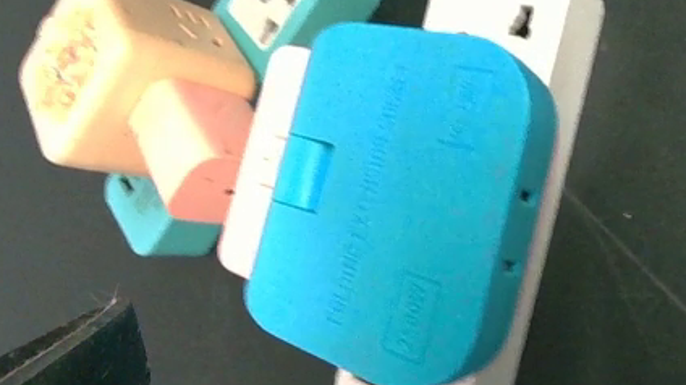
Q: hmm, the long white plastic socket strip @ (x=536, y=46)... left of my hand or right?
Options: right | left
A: right
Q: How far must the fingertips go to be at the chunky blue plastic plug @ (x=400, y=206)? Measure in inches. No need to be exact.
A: 1 in
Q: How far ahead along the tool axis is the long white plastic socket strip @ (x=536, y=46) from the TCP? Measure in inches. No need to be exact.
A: 4 in
